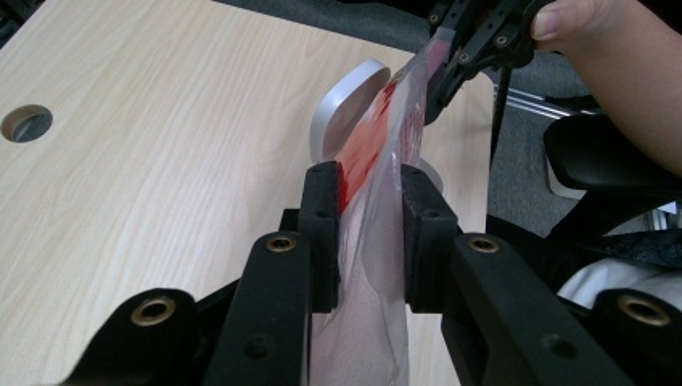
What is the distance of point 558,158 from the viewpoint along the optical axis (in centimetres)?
36.7

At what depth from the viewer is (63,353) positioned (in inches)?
11.51

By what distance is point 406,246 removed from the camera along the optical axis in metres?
0.089

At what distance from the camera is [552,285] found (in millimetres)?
427

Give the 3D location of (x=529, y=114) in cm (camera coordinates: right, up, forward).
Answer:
(69.9, 28.3, 126.9)

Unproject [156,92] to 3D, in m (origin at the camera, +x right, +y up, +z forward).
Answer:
(-0.216, 0.118, 0.410)

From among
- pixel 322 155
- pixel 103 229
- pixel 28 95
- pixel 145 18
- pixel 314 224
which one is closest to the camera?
pixel 314 224

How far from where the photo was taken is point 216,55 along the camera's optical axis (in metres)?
0.443

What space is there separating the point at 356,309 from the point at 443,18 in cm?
22.5

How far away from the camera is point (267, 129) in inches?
15.97

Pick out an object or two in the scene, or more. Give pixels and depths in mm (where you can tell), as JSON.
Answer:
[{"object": "lid", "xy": [346, 103], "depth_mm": 217}, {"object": "bag", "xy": [378, 161]}]

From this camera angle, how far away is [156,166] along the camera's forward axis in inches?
14.64

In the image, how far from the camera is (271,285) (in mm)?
64

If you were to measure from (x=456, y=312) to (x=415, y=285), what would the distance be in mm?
11

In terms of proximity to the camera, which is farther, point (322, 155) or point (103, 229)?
point (103, 229)

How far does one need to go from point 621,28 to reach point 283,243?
1.110ft

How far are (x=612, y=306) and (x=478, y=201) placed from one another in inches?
13.83

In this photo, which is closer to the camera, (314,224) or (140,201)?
(314,224)
